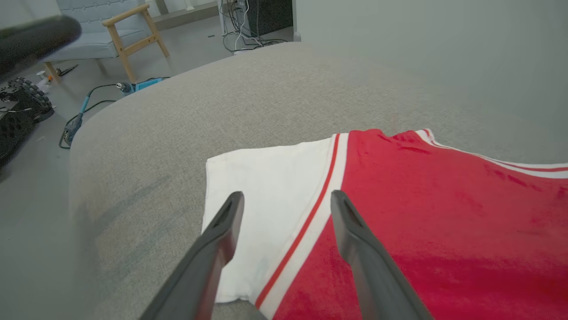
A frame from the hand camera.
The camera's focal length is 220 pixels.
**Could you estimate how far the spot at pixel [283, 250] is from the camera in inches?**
5.7 inches

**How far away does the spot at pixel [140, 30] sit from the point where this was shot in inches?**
48.9 inches

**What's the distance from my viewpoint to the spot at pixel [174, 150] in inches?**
9.4 inches

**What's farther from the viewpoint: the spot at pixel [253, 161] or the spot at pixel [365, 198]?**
the spot at pixel [253, 161]

